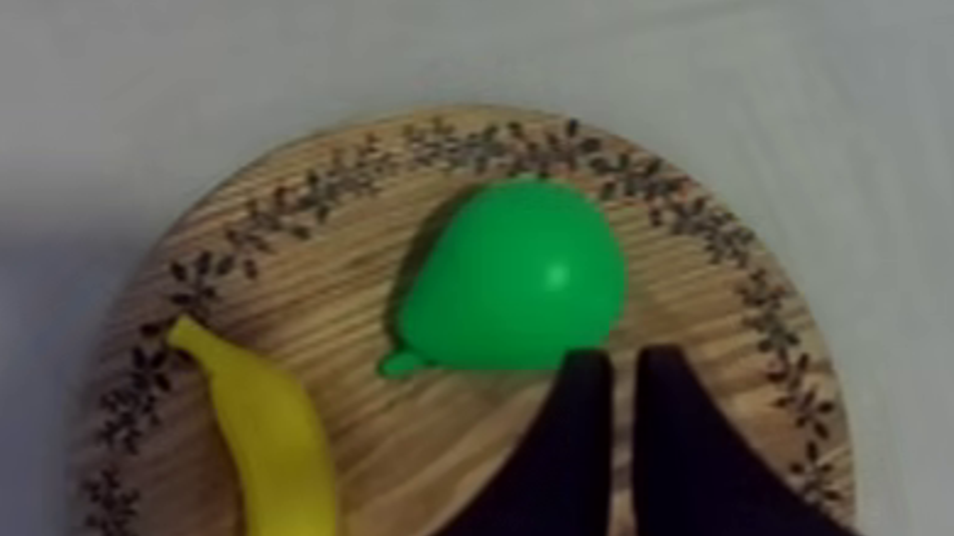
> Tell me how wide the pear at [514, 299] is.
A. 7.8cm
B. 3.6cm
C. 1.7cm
A. 7.8cm
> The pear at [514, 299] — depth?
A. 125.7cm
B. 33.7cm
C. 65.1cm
B. 33.7cm
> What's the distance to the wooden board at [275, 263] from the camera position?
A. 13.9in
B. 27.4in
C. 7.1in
A. 13.9in
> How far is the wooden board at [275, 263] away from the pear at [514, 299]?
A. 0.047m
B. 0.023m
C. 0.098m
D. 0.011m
C. 0.098m
